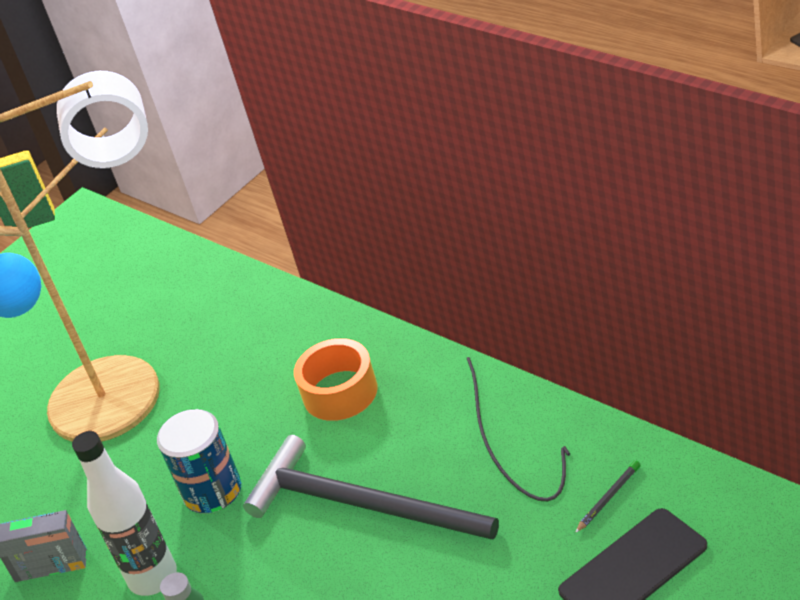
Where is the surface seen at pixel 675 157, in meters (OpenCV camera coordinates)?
(0.361, -0.187, 2.040)

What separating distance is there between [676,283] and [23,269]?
928 millimetres

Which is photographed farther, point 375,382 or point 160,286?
point 160,286

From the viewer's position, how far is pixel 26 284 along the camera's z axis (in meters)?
1.76

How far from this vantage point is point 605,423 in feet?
6.02

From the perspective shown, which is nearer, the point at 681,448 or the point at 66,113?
the point at 66,113

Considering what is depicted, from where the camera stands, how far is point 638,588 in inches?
64.64

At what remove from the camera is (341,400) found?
1906mm

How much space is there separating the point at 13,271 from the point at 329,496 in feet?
1.46

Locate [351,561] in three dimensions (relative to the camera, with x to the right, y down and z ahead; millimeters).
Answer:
(-55, 295, 1759)

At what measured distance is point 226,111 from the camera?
3480mm

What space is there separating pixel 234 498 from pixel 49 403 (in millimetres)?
334

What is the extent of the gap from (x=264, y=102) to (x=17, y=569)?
3.402 ft

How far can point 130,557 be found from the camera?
173.6 cm

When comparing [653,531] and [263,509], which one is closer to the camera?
[653,531]

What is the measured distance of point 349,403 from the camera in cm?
191.3

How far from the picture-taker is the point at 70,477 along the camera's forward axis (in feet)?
6.40
